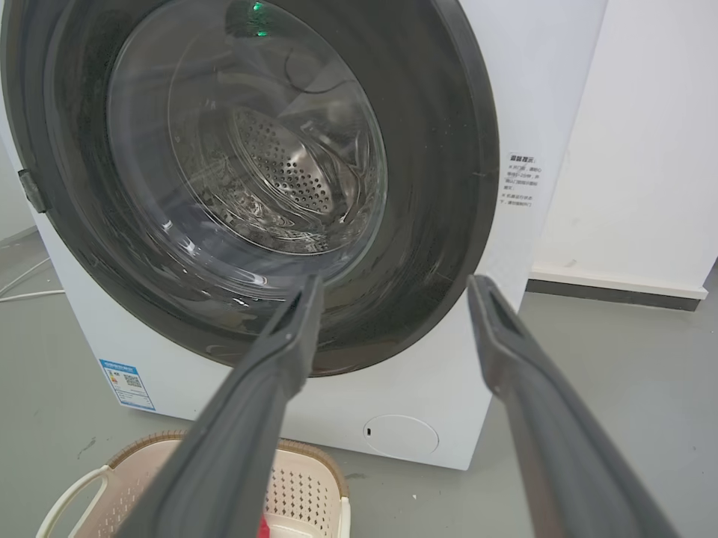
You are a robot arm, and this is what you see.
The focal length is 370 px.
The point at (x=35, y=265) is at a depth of 1.170 m.
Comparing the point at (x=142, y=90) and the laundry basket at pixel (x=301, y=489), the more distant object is the laundry basket at pixel (x=301, y=489).
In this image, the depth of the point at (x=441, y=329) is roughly 0.435 m.
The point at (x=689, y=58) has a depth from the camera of 0.679 m.
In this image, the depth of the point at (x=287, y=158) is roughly 0.430 m.
